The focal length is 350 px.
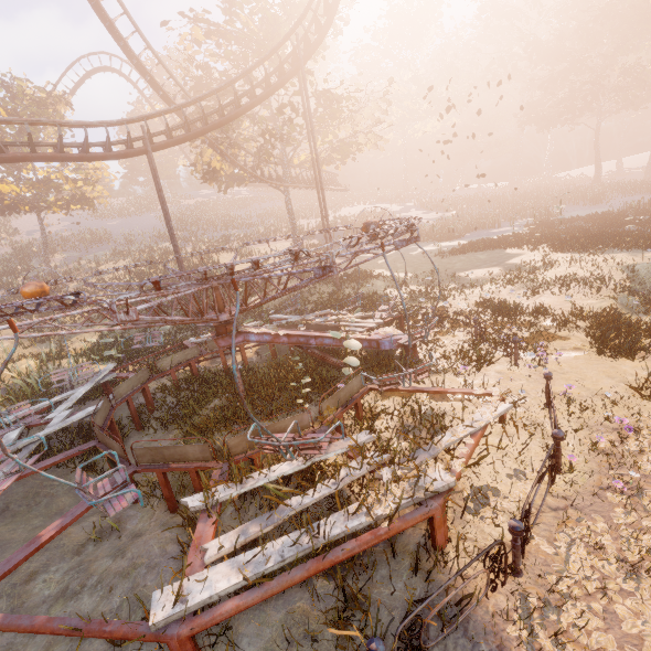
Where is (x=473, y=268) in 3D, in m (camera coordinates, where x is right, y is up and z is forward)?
(8.25, 3.17, 19.67)

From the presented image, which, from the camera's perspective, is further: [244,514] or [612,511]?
[244,514]

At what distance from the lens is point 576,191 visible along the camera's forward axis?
45188 mm

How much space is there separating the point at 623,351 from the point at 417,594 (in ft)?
25.0

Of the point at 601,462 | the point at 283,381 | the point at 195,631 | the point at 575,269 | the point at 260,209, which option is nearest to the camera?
the point at 195,631

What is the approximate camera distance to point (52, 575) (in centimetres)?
559

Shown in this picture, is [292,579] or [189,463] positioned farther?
[189,463]

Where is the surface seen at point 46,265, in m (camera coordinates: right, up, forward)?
(-26.76, 5.79, 33.70)

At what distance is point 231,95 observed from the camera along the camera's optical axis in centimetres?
2937

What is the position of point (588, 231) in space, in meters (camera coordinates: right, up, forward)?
(15.65, 5.62, 21.06)

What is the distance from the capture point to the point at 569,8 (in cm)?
4478

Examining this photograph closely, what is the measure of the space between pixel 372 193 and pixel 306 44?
47.9 m

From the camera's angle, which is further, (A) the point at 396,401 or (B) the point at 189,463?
(A) the point at 396,401

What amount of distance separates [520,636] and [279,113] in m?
25.0

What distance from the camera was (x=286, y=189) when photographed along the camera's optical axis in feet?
97.0

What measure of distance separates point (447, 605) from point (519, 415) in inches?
163

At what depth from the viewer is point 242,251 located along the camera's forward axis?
33.4 meters

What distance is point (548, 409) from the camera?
6.84m

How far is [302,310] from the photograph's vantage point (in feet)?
52.8

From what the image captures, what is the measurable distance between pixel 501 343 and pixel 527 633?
303 inches

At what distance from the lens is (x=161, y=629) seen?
360 cm

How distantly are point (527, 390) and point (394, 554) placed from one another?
199 inches

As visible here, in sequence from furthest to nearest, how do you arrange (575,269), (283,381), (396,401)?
(575,269)
(283,381)
(396,401)
